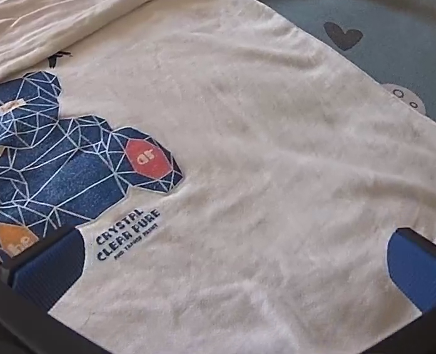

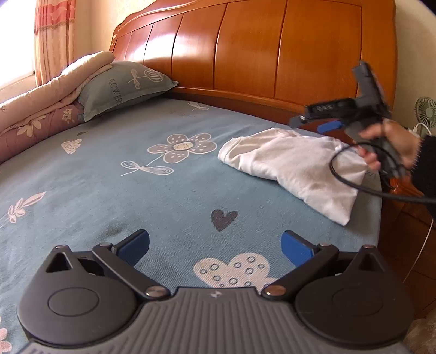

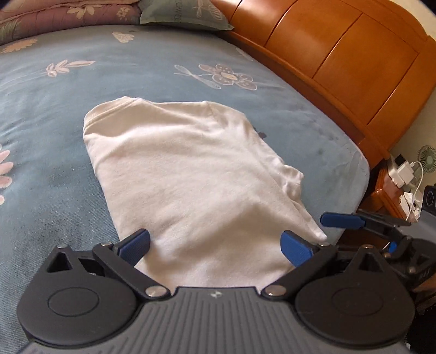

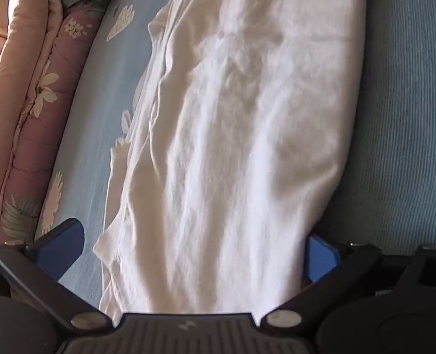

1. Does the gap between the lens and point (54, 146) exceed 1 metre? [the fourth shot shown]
No.
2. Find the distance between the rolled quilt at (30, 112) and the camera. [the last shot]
0.728 metres.
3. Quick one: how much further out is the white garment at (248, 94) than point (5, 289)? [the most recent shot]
0.115 metres.
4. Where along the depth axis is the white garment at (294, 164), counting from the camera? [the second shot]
0.329 metres.
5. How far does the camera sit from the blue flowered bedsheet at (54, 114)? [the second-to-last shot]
0.206 metres.
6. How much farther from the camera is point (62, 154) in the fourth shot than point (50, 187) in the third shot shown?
0.517 metres.
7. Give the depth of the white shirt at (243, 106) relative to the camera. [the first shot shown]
0.286 metres.
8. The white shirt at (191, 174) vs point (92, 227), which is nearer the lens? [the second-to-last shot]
Point (92, 227).
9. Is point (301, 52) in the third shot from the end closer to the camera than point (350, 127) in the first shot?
No.
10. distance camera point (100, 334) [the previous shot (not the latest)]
0.036 metres.
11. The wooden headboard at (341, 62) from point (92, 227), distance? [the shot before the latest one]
0.799 metres.
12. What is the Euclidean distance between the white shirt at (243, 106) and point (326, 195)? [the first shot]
0.078 metres.
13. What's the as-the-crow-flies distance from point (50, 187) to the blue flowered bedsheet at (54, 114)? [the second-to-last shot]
0.131 metres.
